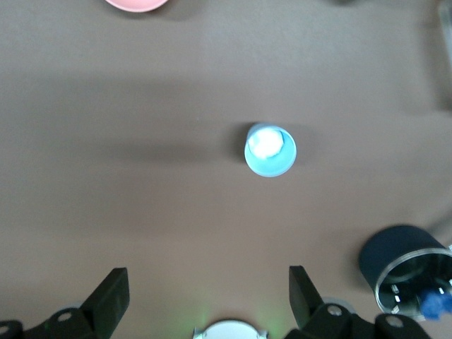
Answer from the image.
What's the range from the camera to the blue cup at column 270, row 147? 0.455 m
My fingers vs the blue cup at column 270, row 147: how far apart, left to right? right: 0.085 m
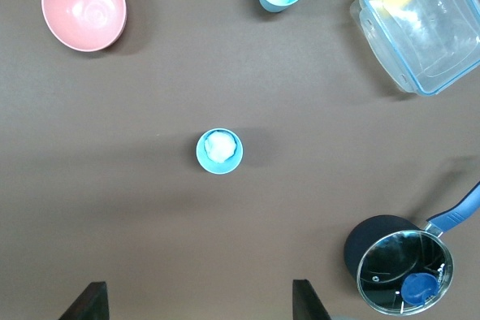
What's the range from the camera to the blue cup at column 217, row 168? 0.560 m
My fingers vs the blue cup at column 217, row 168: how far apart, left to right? right: 0.006 m
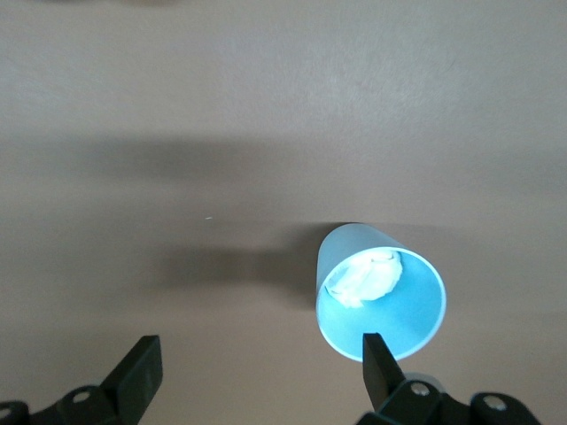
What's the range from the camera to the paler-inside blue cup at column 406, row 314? 0.223 m
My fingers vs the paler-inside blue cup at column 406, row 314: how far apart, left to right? right: 0.090 m
